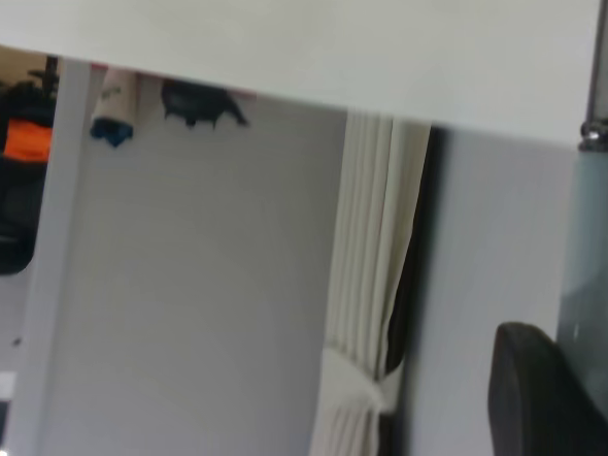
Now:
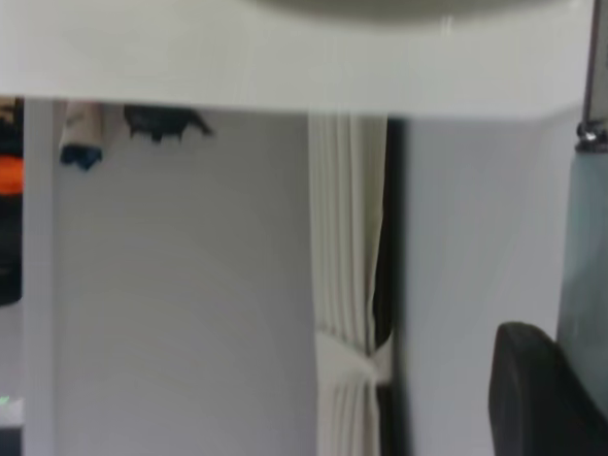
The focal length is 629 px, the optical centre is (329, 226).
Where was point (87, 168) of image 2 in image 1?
[116, 145]
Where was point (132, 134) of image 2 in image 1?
[167, 115]
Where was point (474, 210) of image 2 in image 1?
[518, 247]
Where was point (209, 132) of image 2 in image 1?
[244, 123]
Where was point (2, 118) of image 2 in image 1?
[31, 82]
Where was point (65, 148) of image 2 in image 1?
[97, 121]
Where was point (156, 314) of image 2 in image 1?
[162, 303]
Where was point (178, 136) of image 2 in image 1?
[213, 123]
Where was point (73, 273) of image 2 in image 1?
[85, 250]
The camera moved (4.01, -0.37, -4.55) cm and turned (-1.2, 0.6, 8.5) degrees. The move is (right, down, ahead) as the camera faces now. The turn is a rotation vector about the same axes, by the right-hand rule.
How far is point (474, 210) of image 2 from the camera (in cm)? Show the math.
Match in image 1: (518, 247)
Lens distortion: small
Corrected for the turn = (518, 247) rotated by (1.2, -0.6, -8.5) degrees = (511, 206)
Shift in x = 511 - 474 = 37 px
Pixels from centre = 511 - 329 = 182 px
Depth = (focal length * move right - pixels from centre * move ahead) / shift = (629 * 4.01 - 182 * (-4.55)) / 37 = (2522.29 - (-828.1)) / 37 = 3350.39 / 37 = 90.6 cm
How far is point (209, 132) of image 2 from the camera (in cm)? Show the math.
Match in image 1: (244, 123)
Lens distortion: small
Corrected for the turn = (244, 123) rotated by (1.2, -0.6, -8.5) degrees = (222, 124)
Shift in x = 222 - 209 = 13 px
Pixels from centre = 222 - 329 = -107 px
Depth = (focal length * move right - pixels from centre * move ahead) / shift = (629 * 4.01 - (-107) * (-4.55)) / 13 = (2522.29 - 486.85) / 13 = 2035.44 / 13 = 156.6 cm
